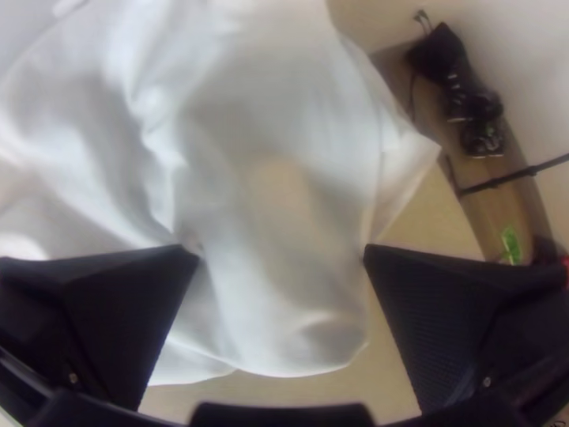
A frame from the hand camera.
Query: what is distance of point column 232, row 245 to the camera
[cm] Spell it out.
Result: ten centimetres
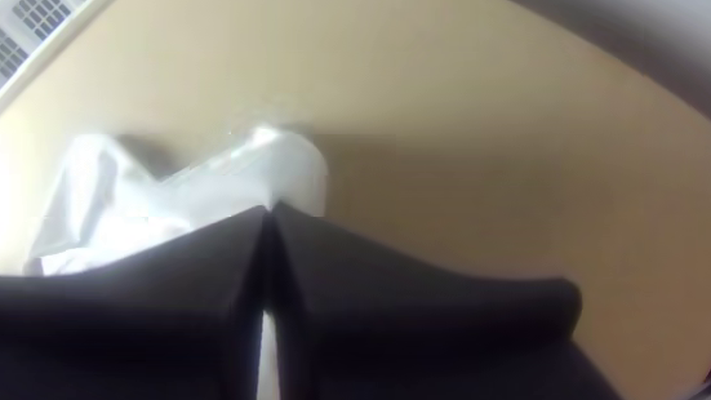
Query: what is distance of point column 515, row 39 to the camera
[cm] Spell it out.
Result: thirty-eight centimetres
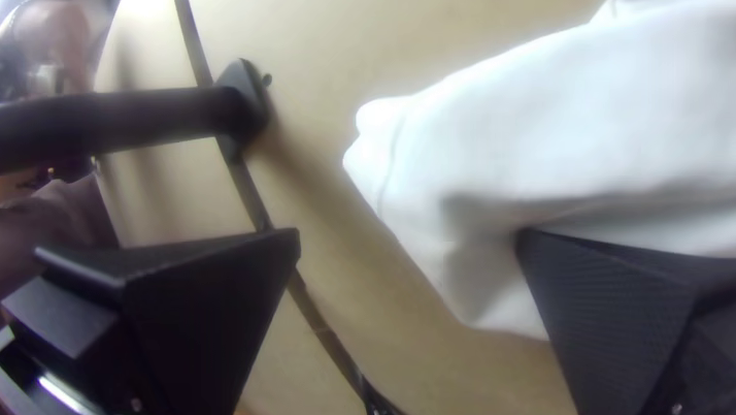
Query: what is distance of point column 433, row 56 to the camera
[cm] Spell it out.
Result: twelve centimetres
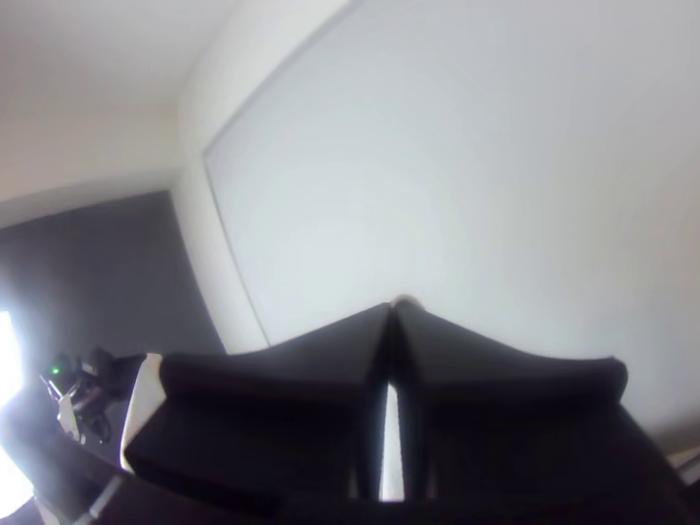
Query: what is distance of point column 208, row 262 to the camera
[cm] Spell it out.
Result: one hundred sixty-one centimetres
